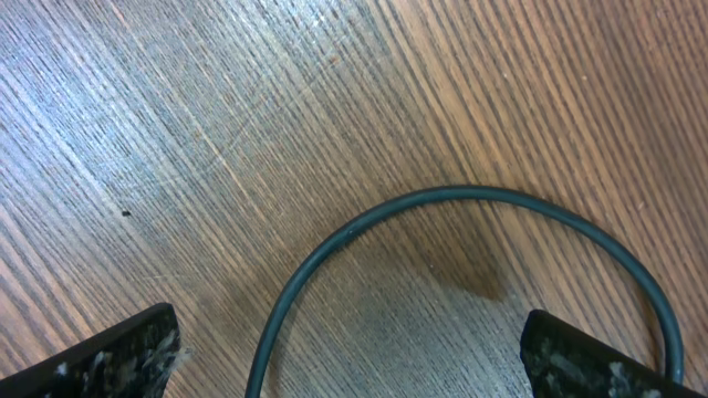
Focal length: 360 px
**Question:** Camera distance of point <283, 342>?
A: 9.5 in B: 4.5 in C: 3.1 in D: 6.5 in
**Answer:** B

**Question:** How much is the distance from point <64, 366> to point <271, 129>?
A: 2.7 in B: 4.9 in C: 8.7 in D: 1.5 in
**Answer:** A

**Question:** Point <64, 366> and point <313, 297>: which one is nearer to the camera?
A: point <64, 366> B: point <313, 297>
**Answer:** A

